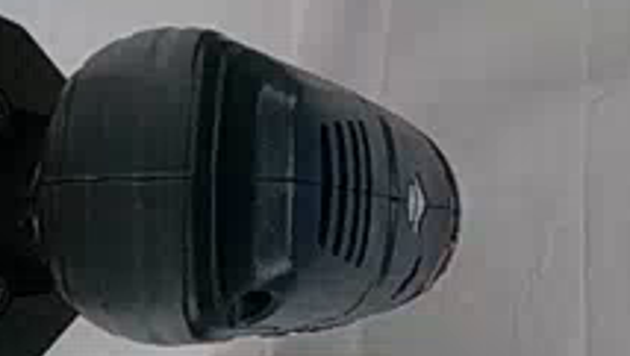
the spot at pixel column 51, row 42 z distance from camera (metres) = 0.311
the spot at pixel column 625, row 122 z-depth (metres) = 0.833
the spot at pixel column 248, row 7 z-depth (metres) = 0.667
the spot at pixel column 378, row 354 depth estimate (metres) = 0.800
